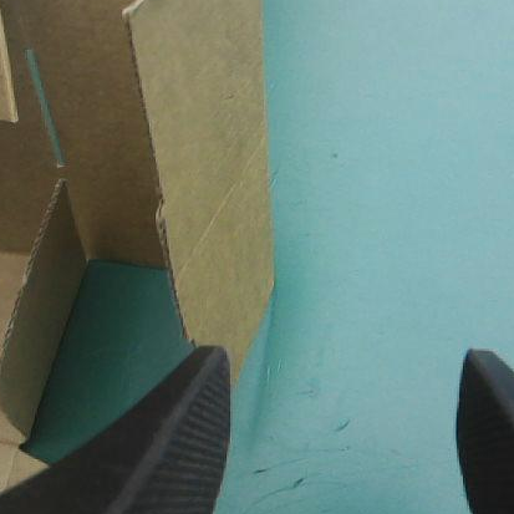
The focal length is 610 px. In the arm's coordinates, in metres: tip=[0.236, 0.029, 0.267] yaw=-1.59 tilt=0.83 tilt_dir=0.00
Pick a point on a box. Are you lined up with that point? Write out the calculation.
Box: pixel (105, 115)
Where the gripper would land if it went straight down: (345, 480)
Gap right in the picture ≈ -0.103 m
Gap up in the picture ≈ 0.133 m
Picture right, in the arm's axes = (cos(yaw), sin(yaw)) = (cos(-1.59), sin(-1.59)) = (-0.019, -1.000)
Picture up, in the arm's axes = (-sin(yaw), cos(yaw)) = (1.000, -0.019)
Move = gap right · picture right + gap up · picture up = -0.103 · (-0.019, -1.000) + 0.133 · (1.000, -0.019) = (0.135, 0.100) m
Target = tip + move = (0.236, 0.029) + (0.135, 0.100) = (0.371, 0.129) m
Distance to move = √(0.135² + 0.100²) = 0.168 m
Lined up (within 0.02 m)? 0.168 ≥ 0.02, so no
